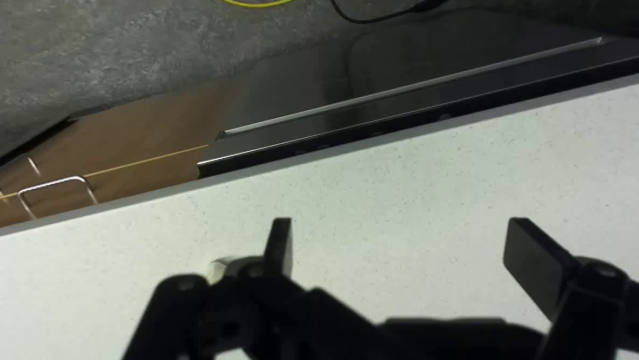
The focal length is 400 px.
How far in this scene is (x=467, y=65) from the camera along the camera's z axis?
0.585 m

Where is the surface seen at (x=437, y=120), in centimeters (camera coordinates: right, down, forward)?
(14.0, -7.0, 47.1)

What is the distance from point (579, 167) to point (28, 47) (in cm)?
145.9

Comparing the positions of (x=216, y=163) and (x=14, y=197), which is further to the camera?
(x=14, y=197)

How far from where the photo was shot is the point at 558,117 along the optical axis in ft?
1.390

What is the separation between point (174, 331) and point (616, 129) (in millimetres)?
501

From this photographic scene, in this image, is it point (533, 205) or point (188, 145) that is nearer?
point (533, 205)

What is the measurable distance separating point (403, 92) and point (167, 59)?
0.931 meters

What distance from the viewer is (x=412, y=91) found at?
54.8cm

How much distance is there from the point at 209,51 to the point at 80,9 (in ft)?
1.247

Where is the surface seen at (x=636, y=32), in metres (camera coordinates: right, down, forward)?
(0.972, -0.454, 1.217)

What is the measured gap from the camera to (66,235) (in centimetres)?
47.7

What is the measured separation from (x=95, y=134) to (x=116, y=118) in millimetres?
122

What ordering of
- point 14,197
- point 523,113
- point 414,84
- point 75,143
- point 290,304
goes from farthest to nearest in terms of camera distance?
point 75,143 > point 14,197 > point 414,84 > point 523,113 > point 290,304

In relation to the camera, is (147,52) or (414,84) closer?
(414,84)

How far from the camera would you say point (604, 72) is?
0.455 metres

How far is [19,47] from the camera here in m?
1.210

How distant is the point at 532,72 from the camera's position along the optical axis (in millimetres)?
488

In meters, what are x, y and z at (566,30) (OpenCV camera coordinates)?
(0.398, -0.242, 0.638)

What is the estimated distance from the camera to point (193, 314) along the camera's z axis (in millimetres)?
97

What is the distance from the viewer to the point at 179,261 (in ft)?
1.645

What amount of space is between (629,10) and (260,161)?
4.327ft

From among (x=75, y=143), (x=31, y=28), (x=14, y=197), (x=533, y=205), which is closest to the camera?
(x=533, y=205)
